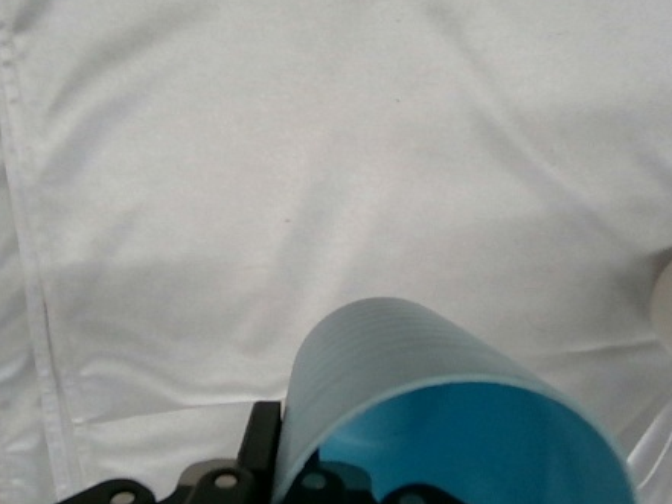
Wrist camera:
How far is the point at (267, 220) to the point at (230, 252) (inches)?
Just about 1.2in.
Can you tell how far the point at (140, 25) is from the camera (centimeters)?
Somewhere near 34.5cm.
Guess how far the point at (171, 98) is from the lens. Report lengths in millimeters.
Roughly 356mm from the viewpoint.
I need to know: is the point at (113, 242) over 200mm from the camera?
yes
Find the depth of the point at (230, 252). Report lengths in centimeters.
Close to 38.0cm.
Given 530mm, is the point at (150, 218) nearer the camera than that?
yes
